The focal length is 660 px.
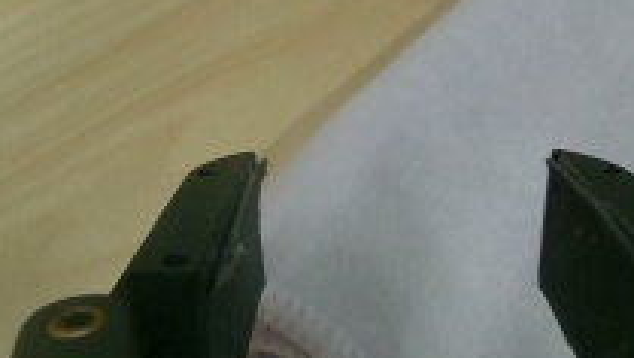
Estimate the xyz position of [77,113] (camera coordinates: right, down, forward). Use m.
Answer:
(-0.061, -0.017, 0.169)

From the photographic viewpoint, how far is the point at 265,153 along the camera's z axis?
0.572 feet

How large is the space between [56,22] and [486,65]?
0.123m

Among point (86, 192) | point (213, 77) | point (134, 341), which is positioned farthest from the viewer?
point (213, 77)

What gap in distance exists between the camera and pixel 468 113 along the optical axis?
0.582ft

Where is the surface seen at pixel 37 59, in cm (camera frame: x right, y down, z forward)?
(-7.4, -3.2, 17.6)

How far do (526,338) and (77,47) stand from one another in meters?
0.137

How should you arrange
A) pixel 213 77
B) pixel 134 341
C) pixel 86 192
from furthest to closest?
pixel 213 77
pixel 86 192
pixel 134 341

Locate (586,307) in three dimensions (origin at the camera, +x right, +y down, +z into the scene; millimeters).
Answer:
(35, 17, 85)

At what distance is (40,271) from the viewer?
0.145 metres

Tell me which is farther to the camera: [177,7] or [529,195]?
[177,7]

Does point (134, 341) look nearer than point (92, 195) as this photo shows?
Yes

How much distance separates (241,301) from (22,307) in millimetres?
77

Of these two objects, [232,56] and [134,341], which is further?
[232,56]

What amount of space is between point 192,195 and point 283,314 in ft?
0.074

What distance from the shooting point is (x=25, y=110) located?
0.167 metres

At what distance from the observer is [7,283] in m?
0.142

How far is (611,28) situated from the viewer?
0.697 feet

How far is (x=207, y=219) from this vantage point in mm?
82

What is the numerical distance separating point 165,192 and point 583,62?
0.436ft

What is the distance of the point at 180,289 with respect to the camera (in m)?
0.072

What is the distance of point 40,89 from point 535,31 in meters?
0.145

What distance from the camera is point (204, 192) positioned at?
9.0cm
